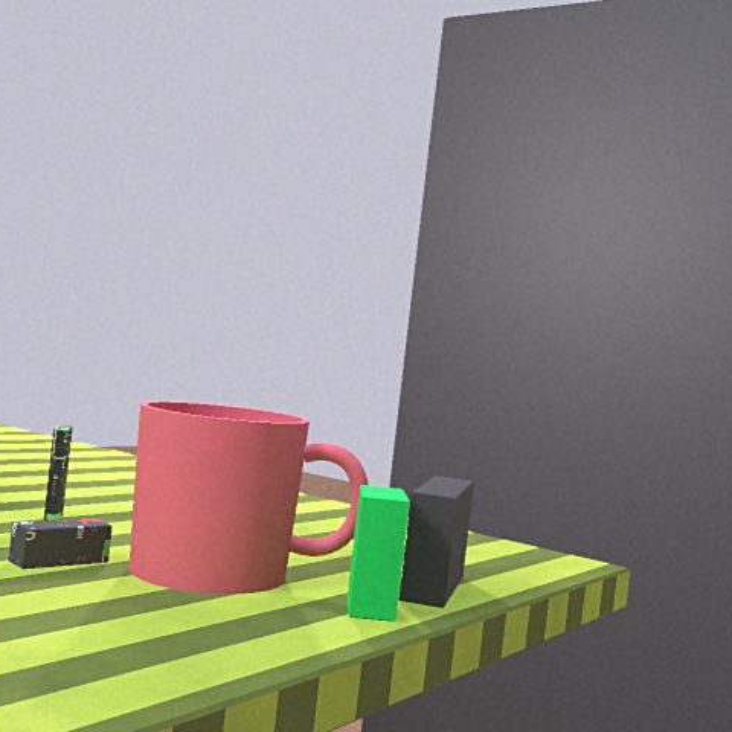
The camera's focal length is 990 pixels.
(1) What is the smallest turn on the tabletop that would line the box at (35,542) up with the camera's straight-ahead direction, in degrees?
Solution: 46 degrees
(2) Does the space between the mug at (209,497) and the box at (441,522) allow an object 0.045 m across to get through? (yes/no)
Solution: no
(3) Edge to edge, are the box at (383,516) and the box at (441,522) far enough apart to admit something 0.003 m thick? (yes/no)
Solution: yes
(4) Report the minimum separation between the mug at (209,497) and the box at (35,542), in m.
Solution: 0.011 m
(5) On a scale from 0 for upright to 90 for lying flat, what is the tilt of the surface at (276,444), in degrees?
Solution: 2 degrees
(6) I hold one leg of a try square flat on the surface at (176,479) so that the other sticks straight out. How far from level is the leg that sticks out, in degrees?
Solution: 2 degrees
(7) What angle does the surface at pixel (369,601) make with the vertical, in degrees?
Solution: 0 degrees
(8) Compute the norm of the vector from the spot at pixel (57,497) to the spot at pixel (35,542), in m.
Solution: 0.129 m
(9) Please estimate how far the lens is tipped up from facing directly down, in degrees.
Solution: 89 degrees
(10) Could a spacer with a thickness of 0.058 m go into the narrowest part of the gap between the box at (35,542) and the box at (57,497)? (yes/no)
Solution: yes
